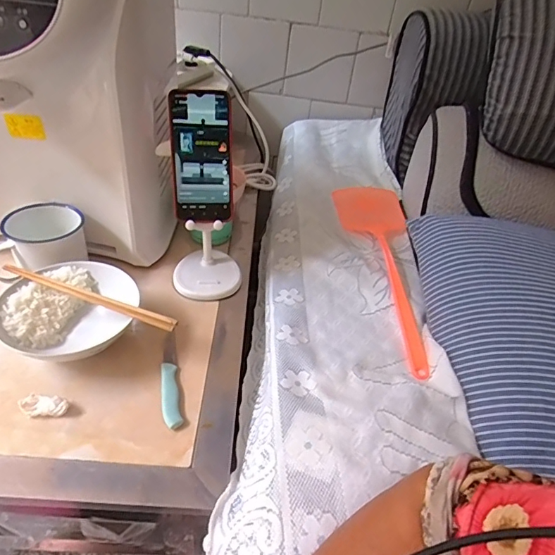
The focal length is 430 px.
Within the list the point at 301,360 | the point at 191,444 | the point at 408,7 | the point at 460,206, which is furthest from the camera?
the point at 408,7

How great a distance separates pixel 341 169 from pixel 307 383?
0.557 meters

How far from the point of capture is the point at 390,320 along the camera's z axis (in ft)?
2.004

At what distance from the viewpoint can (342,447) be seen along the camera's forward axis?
0.423 meters

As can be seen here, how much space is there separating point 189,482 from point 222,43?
34.66 inches

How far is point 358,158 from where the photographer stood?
0.937 metres

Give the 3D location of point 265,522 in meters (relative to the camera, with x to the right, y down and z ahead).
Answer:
(-0.010, 0.210, 0.371)

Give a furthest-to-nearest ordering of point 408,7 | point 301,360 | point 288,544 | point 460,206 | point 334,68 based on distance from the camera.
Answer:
point 334,68 > point 408,7 > point 460,206 > point 301,360 > point 288,544

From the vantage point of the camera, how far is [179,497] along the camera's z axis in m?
0.406

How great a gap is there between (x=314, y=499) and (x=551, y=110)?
0.585m

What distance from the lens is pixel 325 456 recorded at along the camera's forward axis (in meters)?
0.413

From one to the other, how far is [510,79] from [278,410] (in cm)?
54.6

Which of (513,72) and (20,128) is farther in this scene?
(513,72)

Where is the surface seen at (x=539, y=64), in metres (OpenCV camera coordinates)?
(0.348, -0.283, 0.576)

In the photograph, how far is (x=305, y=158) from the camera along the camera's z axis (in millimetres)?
900

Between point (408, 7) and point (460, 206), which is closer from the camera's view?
point (460, 206)

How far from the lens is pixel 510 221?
0.706m

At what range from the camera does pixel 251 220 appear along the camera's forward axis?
80.4 centimetres

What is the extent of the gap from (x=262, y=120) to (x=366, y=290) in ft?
1.912

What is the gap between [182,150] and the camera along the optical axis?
0.541 m

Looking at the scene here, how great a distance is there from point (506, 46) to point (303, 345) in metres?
0.506

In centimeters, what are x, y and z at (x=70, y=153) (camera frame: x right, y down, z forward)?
(-26.3, -15.8, 55.2)
